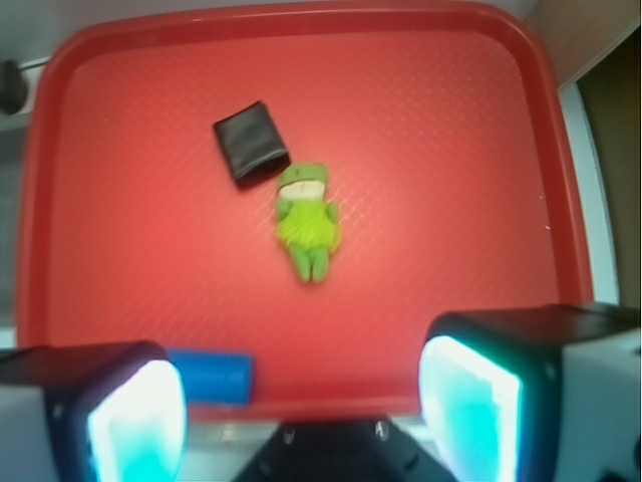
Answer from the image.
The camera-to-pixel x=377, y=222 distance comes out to 9.2 inches.
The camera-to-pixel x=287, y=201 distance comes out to 8.2 inches.
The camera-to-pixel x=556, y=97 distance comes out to 9.2 inches.
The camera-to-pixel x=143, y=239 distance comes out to 9.2 inches.
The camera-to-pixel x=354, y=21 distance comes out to 9.8 inches.
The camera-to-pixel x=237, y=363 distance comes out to 8.0 inches.
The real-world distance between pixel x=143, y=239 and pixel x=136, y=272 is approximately 0.9 inches.
